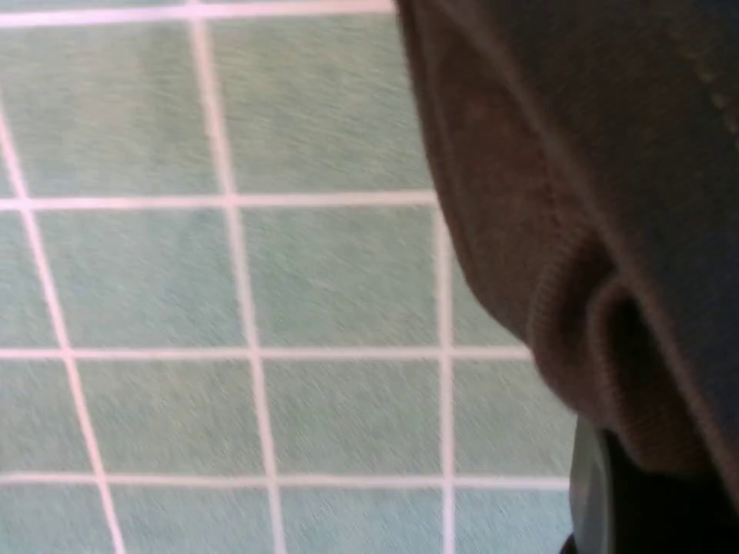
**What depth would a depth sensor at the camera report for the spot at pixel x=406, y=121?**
The spot at pixel x=406, y=121 sits about 144 mm away.

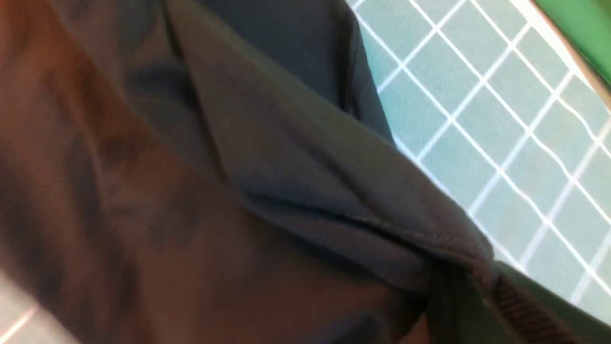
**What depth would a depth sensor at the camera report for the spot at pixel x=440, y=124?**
The spot at pixel x=440, y=124 sits about 290 mm away.

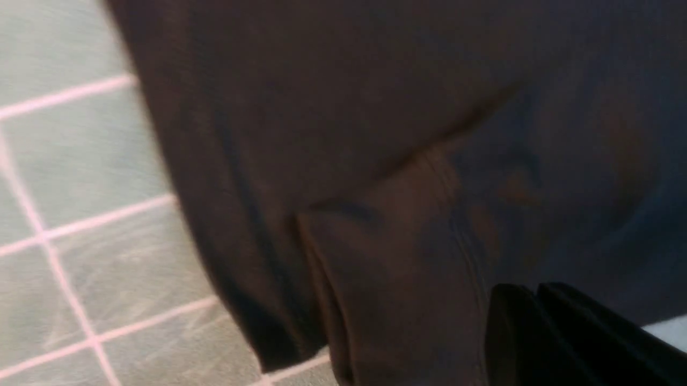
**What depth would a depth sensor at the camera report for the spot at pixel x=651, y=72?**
The spot at pixel x=651, y=72 sits about 190 mm away.

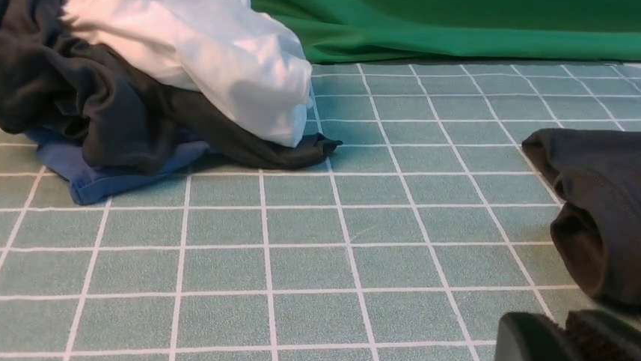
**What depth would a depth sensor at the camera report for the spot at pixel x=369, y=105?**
The spot at pixel x=369, y=105 sits about 552 mm away.

